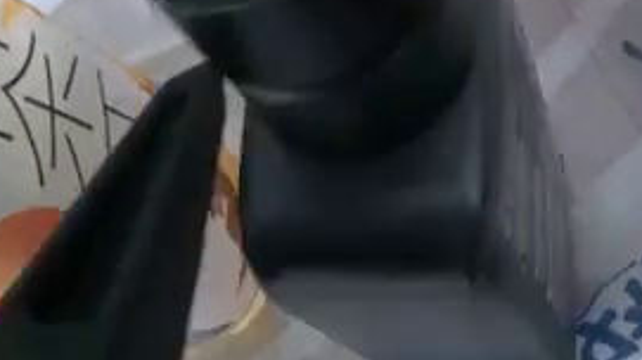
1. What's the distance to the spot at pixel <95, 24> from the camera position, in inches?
about 9.1in
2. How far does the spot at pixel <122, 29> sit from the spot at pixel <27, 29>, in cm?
about 10.5cm
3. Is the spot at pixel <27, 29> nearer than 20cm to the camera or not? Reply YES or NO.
YES
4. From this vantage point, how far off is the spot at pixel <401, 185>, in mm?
about 99mm
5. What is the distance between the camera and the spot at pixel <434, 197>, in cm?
about 9.8cm
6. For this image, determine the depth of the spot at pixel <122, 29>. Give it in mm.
about 227mm
